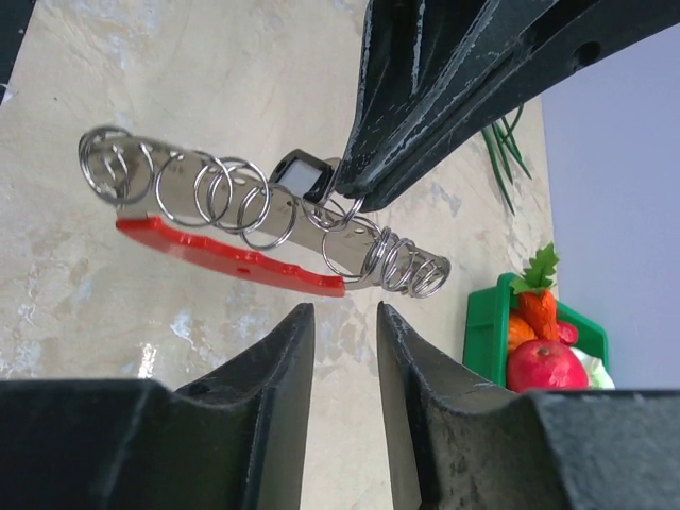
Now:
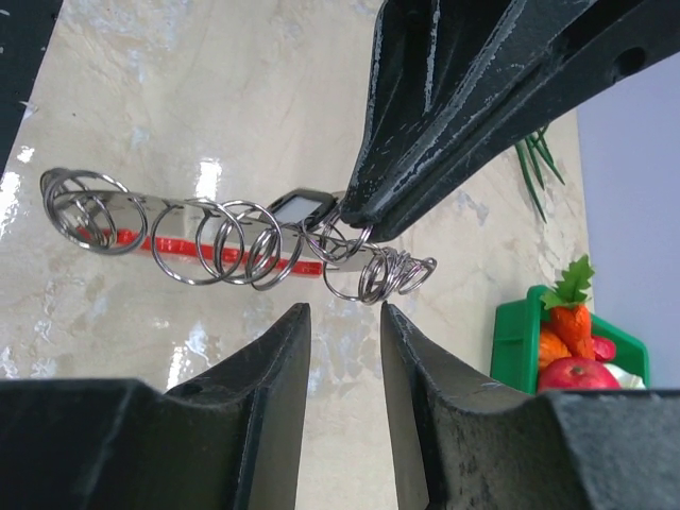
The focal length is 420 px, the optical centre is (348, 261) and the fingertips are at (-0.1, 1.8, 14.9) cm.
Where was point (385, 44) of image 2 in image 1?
[374, 32]
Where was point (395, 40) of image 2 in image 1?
[383, 30]
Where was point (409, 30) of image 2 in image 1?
[396, 21]
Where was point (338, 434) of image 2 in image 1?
[319, 415]
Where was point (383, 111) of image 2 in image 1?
[372, 93]
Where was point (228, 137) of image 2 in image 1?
[211, 126]
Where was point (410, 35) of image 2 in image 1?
[397, 26]
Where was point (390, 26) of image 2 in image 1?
[378, 16]
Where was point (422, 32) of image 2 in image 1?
[407, 23]
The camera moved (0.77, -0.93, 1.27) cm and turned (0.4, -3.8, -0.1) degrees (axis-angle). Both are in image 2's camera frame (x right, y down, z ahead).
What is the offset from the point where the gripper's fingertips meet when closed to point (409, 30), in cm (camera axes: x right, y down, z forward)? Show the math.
In image 1: (396, 21)
Lens distortion: small
Without the rotation = (396, 21) rotated by (-0.4, 3.8, 0.1) degrees = (425, 23)
Parallax in x = 425 - 409 = 16 px
Pixels from centre = 425 - 348 = 77 px
Depth = (focal length * move right - pixels from centre * move ahead) / parallax = (420 * 0.77 - 77 * 1.27) / 16 = (323.4 - 97.79) / 16 = 225.61 / 16 = 14.1 cm
Right of the camera ≈ 2.1 cm
Down from the camera ≈ -7.9 cm
From the fingertips = (right, down, depth) - fingertips = (2.1, -7.9, 14.1) - (-0.1, 1.8, 14.9) = (2.2, -9.7, -0.8) cm
Would closing now pinch that exact spot? no
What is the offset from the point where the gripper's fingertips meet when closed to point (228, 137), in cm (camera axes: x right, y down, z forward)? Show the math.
In image 1: (211, 126)
Lens distortion: small, but the parallax is too slight for a reliable depth
Estimated depth ≈ 35.8 cm
Right of the camera = (x - centre x) * depth / focal length = (228 - 348) * 35.8 / 420 = -10.2 cm
Down from the camera = (y - centre y) * depth / focal length = (137 - 261) * 35.8 / 420 = -10.6 cm
From the fingertips = (right, down, depth) - fingertips = (-10.2, -10.6, 35.8) - (-0.1, 1.8, 14.9) = (-10.1, -12.4, 20.9) cm
Would closing now pinch that exact spot? no
